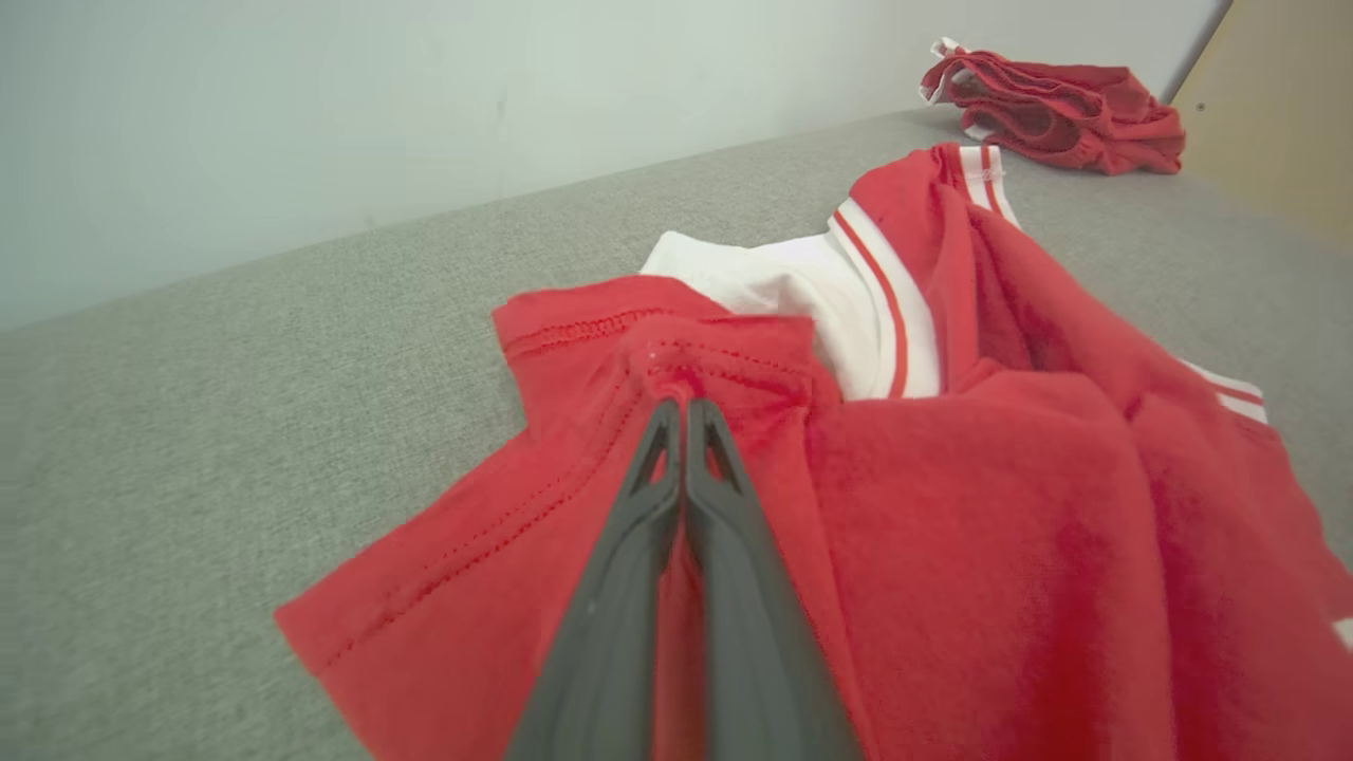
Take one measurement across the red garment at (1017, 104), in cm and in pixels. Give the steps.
Physical size ≈ 18.4 cm
Edges: (920, 88), (1184, 132)
Apparent size = √((1184 − 920)² + (132 − 88)²) = 268 px
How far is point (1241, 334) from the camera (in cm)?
23.4
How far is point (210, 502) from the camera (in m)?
0.134
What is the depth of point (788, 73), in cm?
51.3
